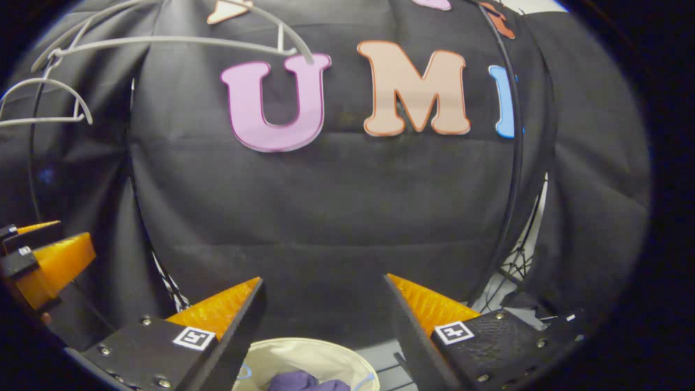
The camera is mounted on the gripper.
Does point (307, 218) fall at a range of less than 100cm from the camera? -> yes
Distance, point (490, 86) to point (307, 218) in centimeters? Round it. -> 77cm
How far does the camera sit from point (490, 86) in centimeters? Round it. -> 55cm
